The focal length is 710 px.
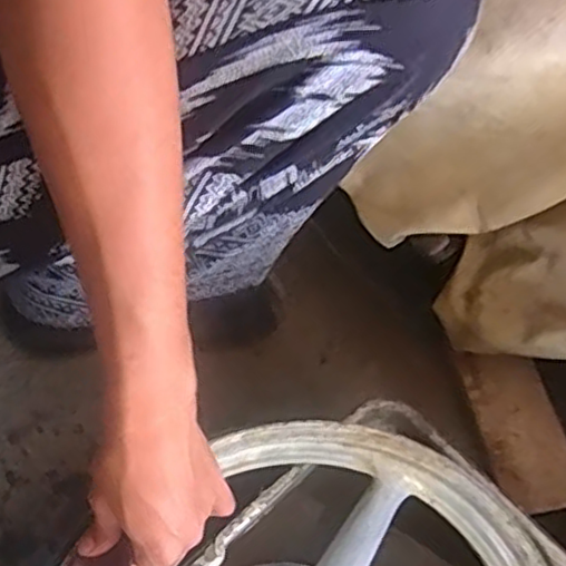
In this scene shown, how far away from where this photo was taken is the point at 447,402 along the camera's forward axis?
29.22 inches

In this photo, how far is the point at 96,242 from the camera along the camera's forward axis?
0.337 m

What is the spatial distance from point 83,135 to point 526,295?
0.496 meters

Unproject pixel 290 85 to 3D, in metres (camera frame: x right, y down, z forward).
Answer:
(-0.001, -0.087, 0.361)

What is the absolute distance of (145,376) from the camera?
1.186 feet

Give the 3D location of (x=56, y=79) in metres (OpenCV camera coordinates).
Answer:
(-0.098, -0.086, 0.314)

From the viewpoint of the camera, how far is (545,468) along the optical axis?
723mm

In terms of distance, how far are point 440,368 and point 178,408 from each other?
42.2 centimetres

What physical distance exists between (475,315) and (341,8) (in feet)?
1.414

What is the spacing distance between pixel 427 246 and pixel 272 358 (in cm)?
18.1

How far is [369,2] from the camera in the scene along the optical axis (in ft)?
1.126

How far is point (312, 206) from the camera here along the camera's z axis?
20.35 inches

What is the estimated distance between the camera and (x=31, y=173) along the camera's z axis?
1.323ft

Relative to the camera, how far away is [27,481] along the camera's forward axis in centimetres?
63.6

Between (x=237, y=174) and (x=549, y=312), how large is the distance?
1.307 ft

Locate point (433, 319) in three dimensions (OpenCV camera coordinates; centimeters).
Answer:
(13.9, 4.1, 74.7)

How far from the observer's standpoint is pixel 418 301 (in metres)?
0.750

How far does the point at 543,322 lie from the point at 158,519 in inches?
16.90
